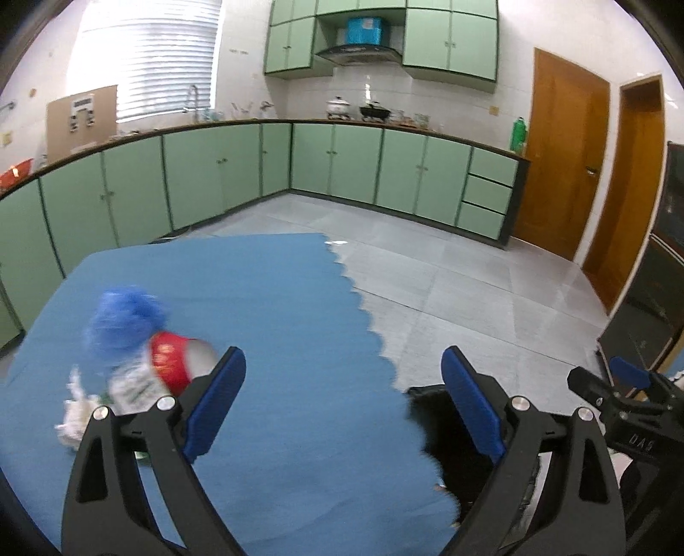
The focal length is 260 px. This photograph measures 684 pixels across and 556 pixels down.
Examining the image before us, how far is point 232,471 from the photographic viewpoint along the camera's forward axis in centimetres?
14.1

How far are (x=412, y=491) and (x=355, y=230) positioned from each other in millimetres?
1720

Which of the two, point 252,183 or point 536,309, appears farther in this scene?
point 252,183

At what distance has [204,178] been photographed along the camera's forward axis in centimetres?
156.2

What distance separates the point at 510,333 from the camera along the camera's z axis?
1004 millimetres

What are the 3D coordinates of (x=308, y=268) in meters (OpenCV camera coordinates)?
(-0.052, -0.017, 0.372)

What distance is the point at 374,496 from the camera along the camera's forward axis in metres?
0.135

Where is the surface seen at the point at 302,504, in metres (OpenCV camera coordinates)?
(-0.029, 0.151, 0.128)

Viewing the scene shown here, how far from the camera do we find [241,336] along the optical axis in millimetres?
257

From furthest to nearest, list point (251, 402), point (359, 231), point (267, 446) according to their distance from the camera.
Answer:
point (359, 231), point (251, 402), point (267, 446)

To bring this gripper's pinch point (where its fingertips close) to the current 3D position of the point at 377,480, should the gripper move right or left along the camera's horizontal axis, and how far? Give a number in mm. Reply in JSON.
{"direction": "right", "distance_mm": 23}

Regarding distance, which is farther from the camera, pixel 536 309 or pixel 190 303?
pixel 536 309

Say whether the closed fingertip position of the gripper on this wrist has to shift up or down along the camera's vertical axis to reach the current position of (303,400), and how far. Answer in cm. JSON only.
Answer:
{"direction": "down", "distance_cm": 6.5}

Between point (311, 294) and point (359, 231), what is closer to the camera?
point (311, 294)

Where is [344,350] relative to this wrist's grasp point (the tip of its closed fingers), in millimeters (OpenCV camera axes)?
(0, 33, 121)

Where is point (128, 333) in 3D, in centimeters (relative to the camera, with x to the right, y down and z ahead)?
(-18.4, 4.5, 16.3)

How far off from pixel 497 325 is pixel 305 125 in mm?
2194

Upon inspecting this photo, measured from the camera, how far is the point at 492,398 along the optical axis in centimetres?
7.0

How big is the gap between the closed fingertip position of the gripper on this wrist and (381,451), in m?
0.104

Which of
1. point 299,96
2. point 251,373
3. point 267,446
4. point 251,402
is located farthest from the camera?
point 299,96

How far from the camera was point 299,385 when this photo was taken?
214mm

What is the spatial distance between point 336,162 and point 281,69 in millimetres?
1242

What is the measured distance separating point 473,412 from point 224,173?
205.8cm

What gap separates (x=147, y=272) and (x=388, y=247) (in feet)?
4.627

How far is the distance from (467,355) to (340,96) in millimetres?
2645

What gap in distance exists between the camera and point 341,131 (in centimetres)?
196.8

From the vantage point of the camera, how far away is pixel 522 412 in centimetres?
6.0
